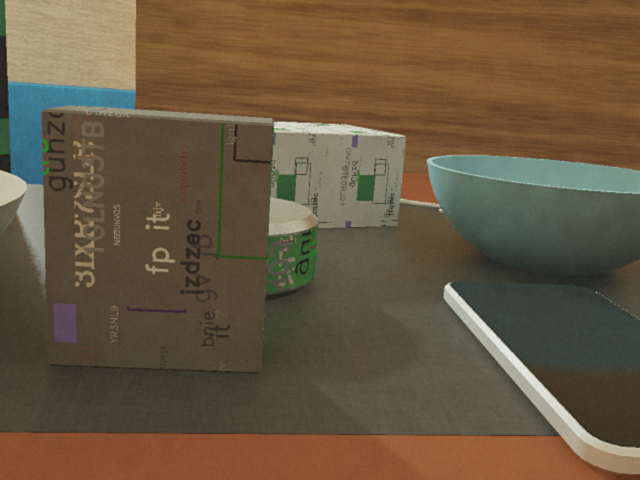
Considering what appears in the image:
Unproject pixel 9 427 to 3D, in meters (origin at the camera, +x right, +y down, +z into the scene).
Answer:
(-0.084, 0.051, 0.184)

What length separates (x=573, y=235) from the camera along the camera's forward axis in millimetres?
342

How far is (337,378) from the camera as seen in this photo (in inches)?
9.01

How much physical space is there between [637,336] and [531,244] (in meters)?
0.097

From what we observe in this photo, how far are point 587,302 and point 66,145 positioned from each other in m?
0.228

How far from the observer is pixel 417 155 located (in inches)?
35.14

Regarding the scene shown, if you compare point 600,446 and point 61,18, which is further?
point 61,18

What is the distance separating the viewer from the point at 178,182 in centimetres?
21.1

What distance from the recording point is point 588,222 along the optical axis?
0.336 metres

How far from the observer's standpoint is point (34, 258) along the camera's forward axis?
344mm

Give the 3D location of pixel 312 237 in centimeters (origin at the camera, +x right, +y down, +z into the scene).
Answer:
(-0.3, -0.1, 31.5)

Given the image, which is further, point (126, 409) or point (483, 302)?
point (483, 302)

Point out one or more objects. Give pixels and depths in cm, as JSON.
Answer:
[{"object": "phone", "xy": [565, 361], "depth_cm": 23.6}]

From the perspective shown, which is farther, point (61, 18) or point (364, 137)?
point (61, 18)

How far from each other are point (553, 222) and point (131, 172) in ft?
0.715

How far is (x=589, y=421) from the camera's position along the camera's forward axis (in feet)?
0.632

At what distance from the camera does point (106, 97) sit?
260.7cm

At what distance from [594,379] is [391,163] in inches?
10.58
